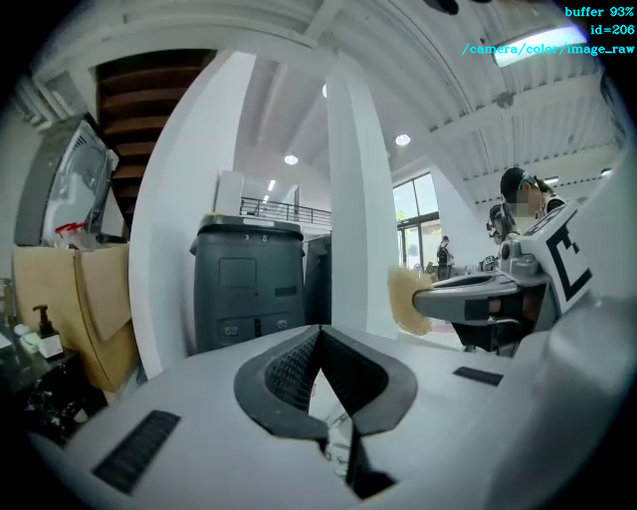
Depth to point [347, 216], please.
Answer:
688 mm
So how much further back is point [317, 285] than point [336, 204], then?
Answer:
381 mm
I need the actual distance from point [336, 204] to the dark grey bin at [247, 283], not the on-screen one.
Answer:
598 mm
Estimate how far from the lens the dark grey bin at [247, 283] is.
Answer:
658 mm
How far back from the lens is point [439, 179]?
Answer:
3119 mm
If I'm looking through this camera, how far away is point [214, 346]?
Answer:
558 mm
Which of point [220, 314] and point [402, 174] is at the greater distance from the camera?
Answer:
point [402, 174]
